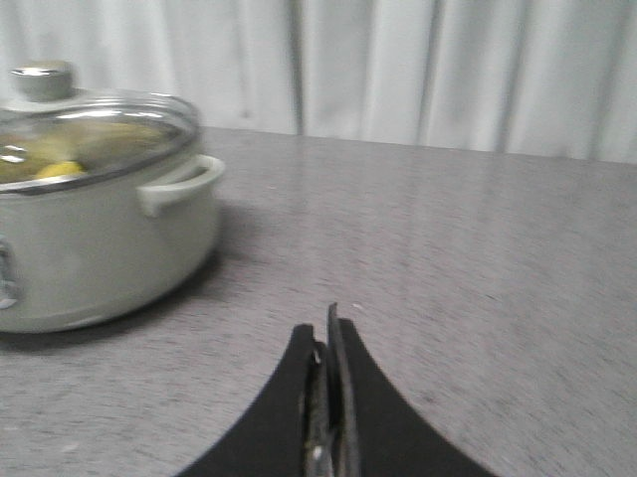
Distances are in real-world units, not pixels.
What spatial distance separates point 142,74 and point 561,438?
819 millimetres

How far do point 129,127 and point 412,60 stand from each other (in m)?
0.405

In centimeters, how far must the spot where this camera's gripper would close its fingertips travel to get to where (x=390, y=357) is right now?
27.6

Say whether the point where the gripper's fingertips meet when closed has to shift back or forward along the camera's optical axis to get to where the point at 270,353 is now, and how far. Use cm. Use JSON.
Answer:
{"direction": "forward", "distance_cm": 26.8}

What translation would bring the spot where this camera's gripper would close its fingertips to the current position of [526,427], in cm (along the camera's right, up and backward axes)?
(13.4, -9.9, -20.5)

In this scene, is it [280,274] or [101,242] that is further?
[280,274]

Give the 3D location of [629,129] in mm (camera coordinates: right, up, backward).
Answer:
(424, 131, -667)

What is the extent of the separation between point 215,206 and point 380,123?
1.271ft

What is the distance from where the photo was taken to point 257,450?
6.7 centimetres

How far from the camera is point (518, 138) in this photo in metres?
0.720

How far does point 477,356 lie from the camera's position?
37.7 cm

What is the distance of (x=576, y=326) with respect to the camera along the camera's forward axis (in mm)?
405

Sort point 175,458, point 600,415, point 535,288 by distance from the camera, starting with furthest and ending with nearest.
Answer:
point 535,288 → point 600,415 → point 175,458

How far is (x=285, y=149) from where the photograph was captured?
76.4cm

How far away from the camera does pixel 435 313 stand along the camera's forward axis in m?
0.421

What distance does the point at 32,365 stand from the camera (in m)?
0.380

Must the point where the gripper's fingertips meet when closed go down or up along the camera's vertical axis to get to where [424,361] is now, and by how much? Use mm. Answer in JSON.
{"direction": "down", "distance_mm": 70}

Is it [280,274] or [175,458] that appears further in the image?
[280,274]

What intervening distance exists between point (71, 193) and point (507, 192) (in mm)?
498

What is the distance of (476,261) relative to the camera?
48.9 centimetres

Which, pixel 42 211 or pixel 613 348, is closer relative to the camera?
pixel 42 211

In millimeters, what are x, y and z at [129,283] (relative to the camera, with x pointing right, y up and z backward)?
(-146, -45, -389)

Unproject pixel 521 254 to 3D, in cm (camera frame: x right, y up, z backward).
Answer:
(20.8, -2.8, -49.8)

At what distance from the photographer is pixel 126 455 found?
31.1 cm

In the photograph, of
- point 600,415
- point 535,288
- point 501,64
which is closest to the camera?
point 600,415

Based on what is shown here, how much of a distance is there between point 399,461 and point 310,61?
2.419 feet

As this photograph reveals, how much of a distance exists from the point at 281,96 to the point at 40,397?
1.858ft
